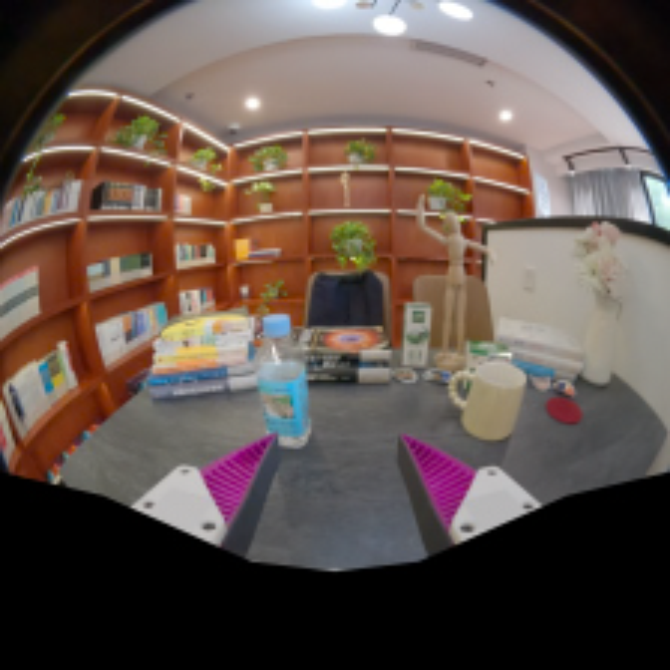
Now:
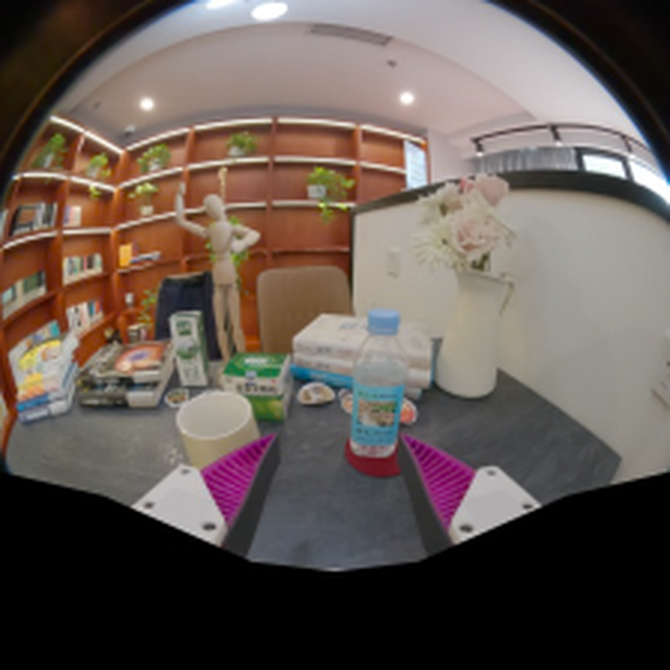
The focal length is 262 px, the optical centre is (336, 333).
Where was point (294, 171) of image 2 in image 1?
[413, 182]
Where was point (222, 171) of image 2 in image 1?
[344, 177]
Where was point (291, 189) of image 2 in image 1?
[411, 199]
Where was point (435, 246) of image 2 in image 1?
[588, 276]
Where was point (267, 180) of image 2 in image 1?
[388, 189]
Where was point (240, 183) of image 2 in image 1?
[362, 190]
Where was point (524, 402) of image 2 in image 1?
[624, 392]
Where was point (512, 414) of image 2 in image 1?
[619, 397]
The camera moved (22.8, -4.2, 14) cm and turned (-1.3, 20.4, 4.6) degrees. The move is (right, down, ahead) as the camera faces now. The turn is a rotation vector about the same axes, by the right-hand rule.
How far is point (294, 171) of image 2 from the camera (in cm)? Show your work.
In image 1: (413, 182)
Lens distortion: too large to triangulate
Depth: about 203.7 cm
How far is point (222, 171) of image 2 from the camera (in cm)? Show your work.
In image 1: (344, 177)
Lens distortion: too large to triangulate
Depth: about 180.4 cm
